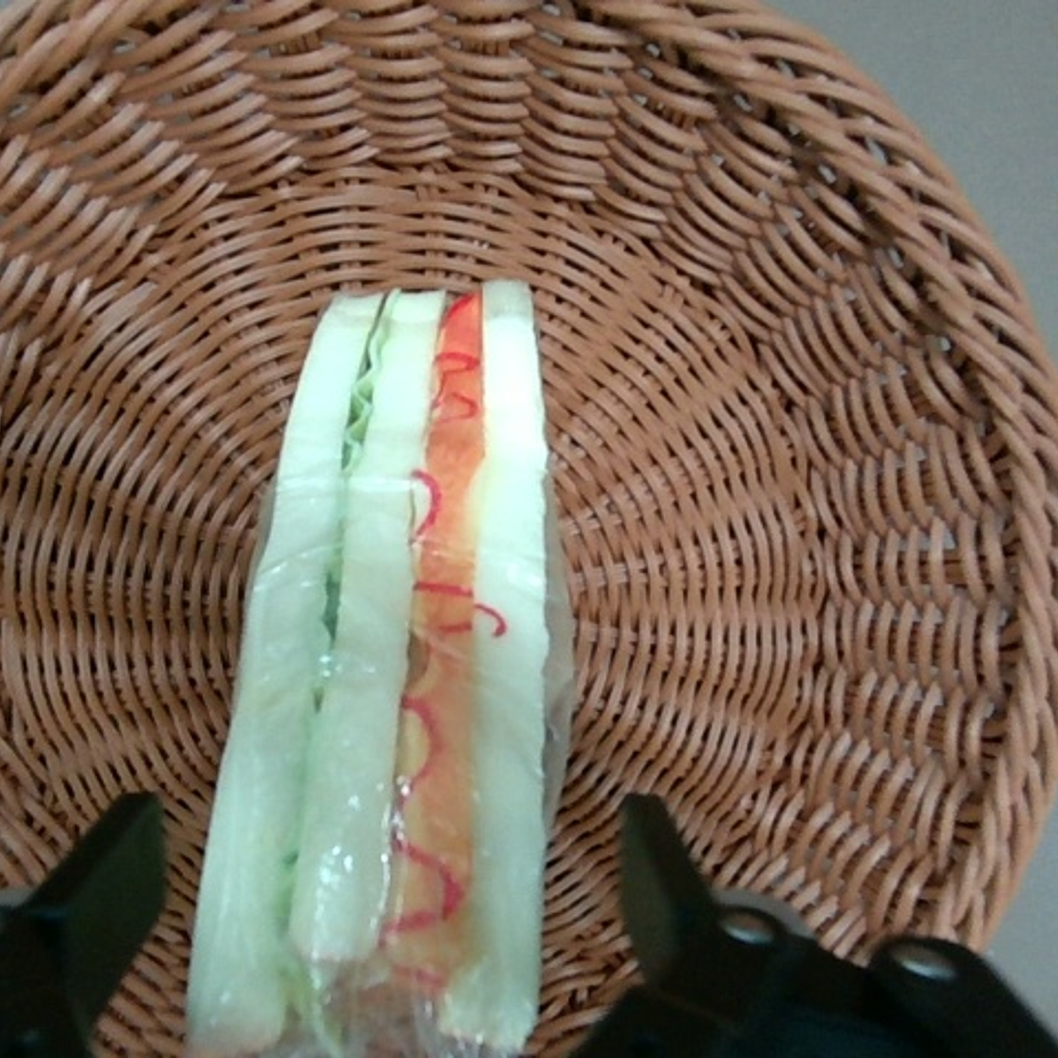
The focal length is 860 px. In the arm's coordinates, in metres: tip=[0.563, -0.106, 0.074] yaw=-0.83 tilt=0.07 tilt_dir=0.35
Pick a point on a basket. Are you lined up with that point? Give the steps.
Basket: pixel (38, 307)
Where the gripper would land: (398, 814)
Error right in the image ~ -0.087 m
Error up in the image ~ 0.104 m
Image right, in the arm's axes = (cos(yaw), sin(yaw)) = (cos(-0.83), sin(-0.83)) = (0.675, -0.738)
Image up, in the arm's axes = (-sin(yaw), cos(yaw)) = (0.738, 0.675)
Move = error right * image right + error up * image up = -0.087 * (0.675, -0.738) + 0.104 * (0.738, 0.675) = (0.018, 0.134) m
New position = tip + move = (0.563, -0.106) + (0.018, 0.134) = (0.581, 0.028) m
Distance to move = sqrt(0.018**2 + 0.134**2) = 0.135 m
Lined up (within 0.02 m)? 0.135 >= 0.02, so no
